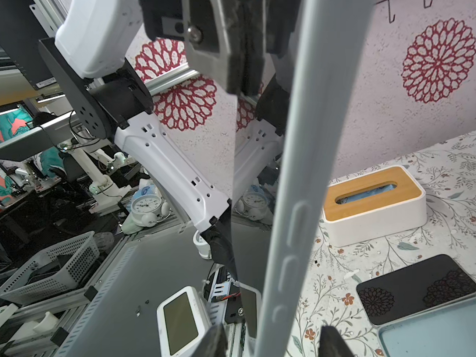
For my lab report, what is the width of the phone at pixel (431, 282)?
67 millimetres

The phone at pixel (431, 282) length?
147 millimetres

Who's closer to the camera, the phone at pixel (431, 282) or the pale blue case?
the pale blue case

